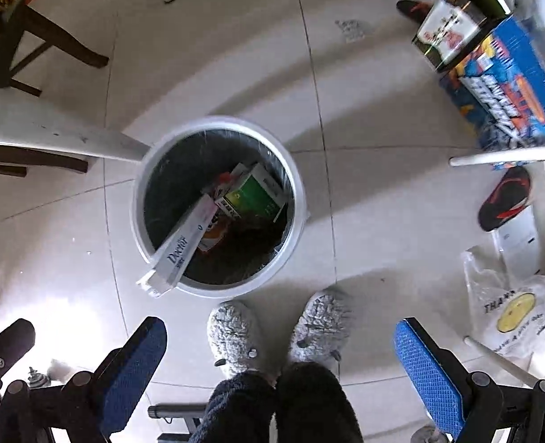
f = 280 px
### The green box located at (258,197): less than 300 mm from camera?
no

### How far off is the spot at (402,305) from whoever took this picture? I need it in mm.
590 mm

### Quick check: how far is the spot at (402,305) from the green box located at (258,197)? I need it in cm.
43.7 cm

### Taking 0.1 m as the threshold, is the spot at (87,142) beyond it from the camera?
yes

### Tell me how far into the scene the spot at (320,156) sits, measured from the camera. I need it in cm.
60.0 cm

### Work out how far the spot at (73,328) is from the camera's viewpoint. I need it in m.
0.706 m

